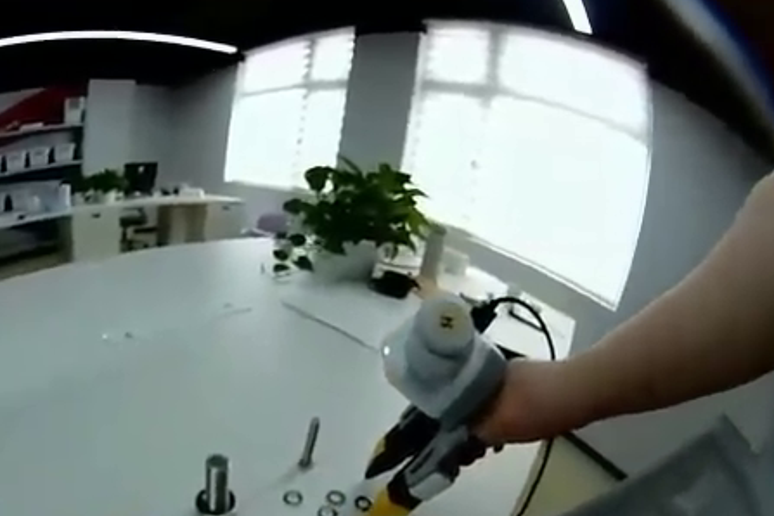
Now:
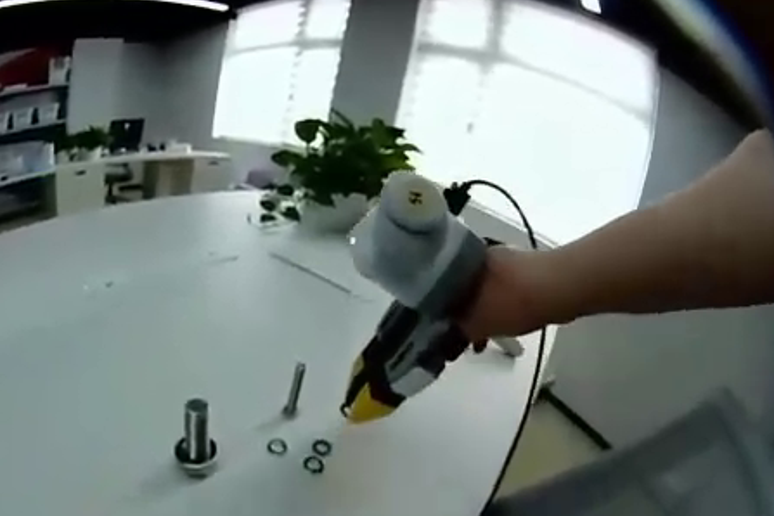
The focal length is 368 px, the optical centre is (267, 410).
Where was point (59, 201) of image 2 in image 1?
[76, 244]
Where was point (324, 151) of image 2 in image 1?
[334, 198]
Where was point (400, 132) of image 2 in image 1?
[407, 177]
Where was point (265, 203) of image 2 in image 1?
[278, 252]
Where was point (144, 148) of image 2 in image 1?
[158, 191]
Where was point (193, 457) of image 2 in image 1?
[212, 509]
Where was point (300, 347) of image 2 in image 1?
[313, 399]
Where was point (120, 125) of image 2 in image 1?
[134, 168]
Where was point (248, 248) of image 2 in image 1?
[262, 299]
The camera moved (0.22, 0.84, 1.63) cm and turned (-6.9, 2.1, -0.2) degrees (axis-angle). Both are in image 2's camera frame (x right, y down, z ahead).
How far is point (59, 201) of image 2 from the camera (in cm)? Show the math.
Match in image 1: (76, 244)
Lens distortion: too large to triangulate
Depth ≈ 218.6 cm
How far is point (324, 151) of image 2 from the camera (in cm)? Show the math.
Match in image 1: (334, 198)
Lens distortion: too large to triangulate
Depth ≈ 80.8 cm
